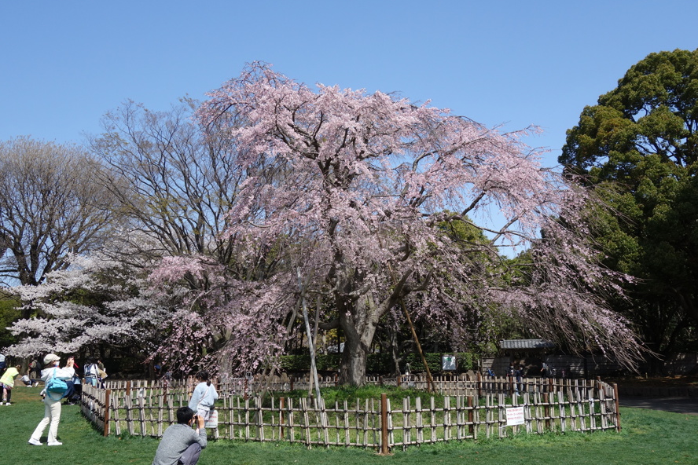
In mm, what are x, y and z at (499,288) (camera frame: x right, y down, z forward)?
(3536, 1322, 13493)

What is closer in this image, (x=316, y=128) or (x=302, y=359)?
(x=316, y=128)

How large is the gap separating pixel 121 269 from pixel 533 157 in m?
19.2

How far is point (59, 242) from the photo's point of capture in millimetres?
28086

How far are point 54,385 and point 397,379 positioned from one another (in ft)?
33.7

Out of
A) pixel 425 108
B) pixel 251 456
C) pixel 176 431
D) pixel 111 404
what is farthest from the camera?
pixel 425 108

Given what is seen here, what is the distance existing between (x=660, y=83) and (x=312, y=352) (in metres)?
20.9

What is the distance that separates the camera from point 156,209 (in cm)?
2100

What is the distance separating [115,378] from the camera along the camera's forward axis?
2962cm

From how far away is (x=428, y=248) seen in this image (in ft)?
40.2

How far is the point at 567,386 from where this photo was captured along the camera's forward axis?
12.2m

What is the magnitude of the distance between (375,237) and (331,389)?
12.9 ft

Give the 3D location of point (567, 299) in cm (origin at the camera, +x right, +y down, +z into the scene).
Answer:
(457, 141, 1200)

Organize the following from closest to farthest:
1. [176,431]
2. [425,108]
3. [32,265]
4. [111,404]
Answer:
[176,431], [111,404], [425,108], [32,265]

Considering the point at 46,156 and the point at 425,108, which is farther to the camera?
the point at 46,156

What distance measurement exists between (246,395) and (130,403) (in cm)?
216

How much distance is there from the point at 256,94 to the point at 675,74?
741 inches

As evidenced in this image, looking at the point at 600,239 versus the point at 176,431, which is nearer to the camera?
the point at 176,431

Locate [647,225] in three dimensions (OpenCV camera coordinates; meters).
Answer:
(10.73, -0.26, 20.74)

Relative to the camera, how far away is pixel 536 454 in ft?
28.5

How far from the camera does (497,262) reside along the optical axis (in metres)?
12.7

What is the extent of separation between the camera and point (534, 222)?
463 inches

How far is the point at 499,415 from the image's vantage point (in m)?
9.81
